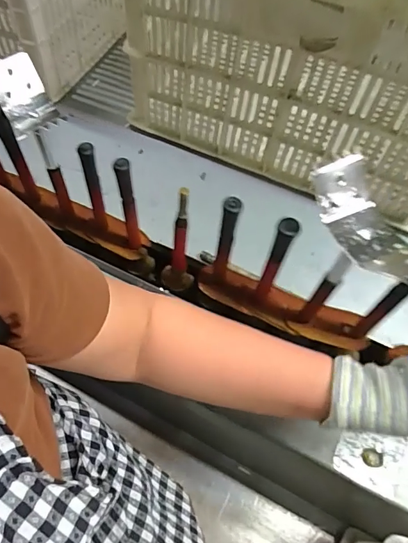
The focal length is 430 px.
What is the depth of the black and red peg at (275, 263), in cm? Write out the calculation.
Opposite edges: (293, 218), (259, 301)
Real size ≈ 9.0 cm
Size in the image = √((293 − 259)² + (301 − 218)²) = 90 px
Depth = focal length × real size ÷ size in the image = 430 × 9.0 ÷ 90 = 43.0 cm
